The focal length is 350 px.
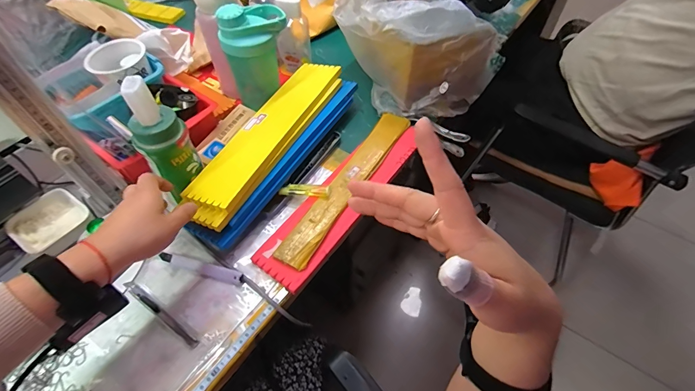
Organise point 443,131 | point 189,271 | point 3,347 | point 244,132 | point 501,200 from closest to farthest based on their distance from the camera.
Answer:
point 3,347
point 189,271
point 244,132
point 443,131
point 501,200

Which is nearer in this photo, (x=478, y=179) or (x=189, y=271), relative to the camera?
(x=189, y=271)

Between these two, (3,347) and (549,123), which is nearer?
(3,347)

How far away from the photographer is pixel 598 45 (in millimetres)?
778

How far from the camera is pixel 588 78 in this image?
78.1 cm

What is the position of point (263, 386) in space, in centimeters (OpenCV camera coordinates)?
(-12.3, 27.7, 51.0)

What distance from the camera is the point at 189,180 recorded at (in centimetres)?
48.6

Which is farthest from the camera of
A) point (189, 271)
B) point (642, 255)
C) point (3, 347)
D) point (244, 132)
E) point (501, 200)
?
point (501, 200)

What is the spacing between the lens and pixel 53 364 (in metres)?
0.403

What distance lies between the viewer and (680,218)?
1.114 meters

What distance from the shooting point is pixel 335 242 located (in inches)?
18.89

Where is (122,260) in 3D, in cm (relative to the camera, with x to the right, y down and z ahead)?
(-21.5, 6.2, 33.6)

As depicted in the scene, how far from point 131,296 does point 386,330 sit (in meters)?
0.937

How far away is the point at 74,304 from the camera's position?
31.0 cm

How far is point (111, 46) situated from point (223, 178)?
1.122 ft

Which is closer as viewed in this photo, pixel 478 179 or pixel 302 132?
pixel 302 132

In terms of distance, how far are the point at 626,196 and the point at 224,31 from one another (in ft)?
2.797

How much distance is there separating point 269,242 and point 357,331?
88.6 cm

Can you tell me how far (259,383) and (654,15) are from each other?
97.6 cm

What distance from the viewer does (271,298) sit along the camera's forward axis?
44.6 centimetres

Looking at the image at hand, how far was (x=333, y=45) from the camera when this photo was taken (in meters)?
0.796

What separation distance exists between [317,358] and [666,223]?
1.248 meters

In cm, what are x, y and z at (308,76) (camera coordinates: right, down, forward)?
(-6.9, -21.3, 62.7)
